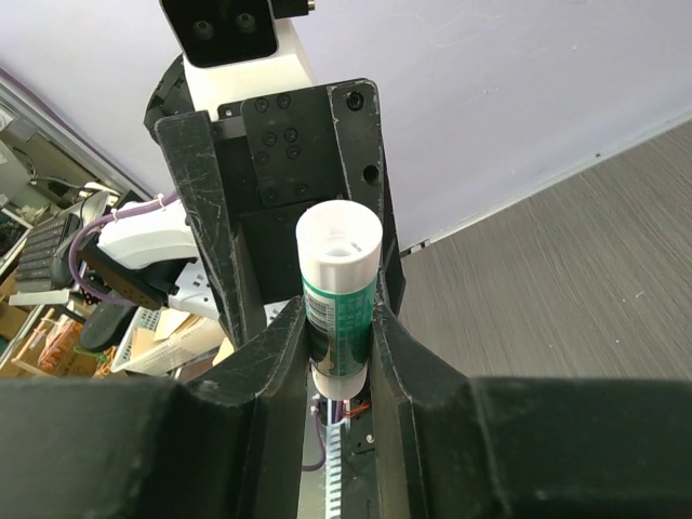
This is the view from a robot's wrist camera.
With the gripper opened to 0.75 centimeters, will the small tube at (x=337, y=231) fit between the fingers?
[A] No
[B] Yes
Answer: [A] No
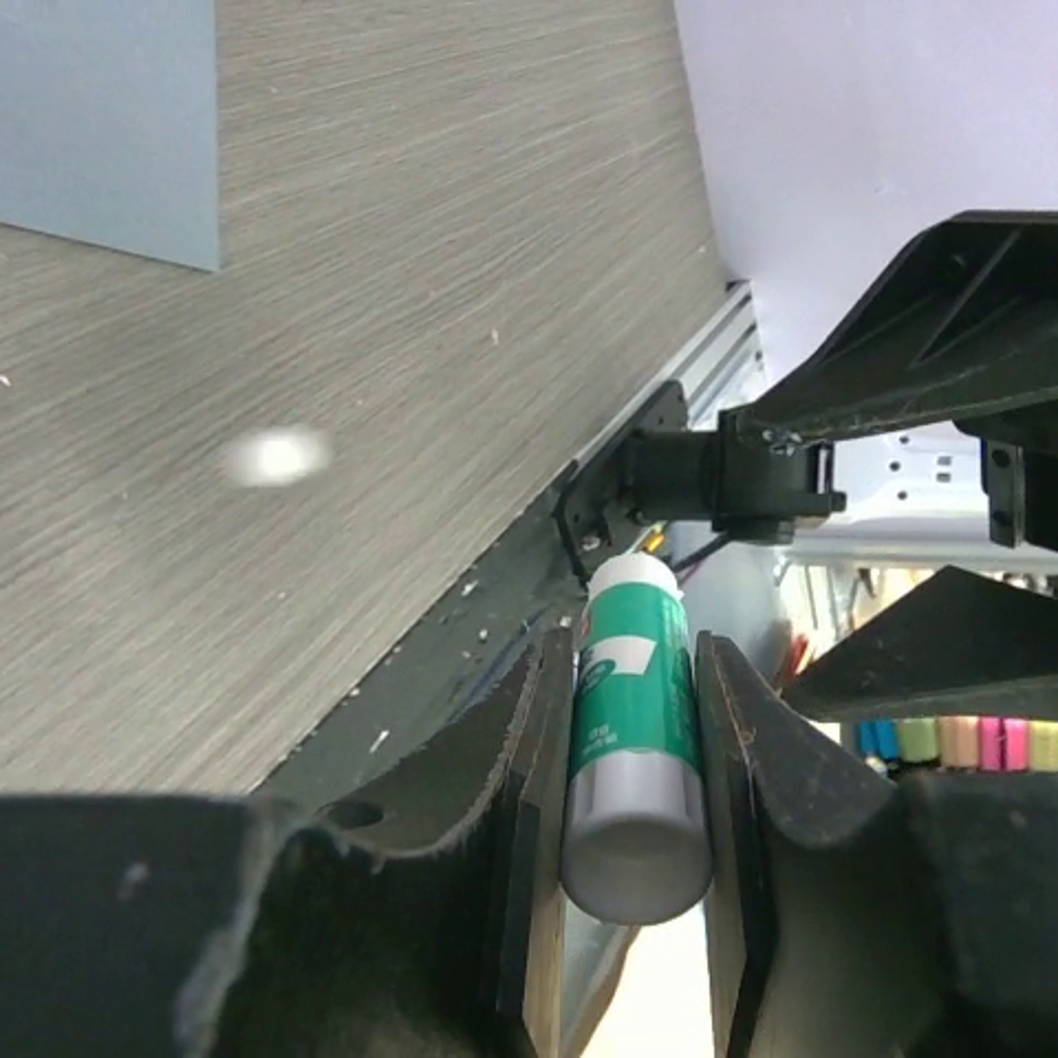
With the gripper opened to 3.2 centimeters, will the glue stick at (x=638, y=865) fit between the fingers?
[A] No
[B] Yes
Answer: [B] Yes
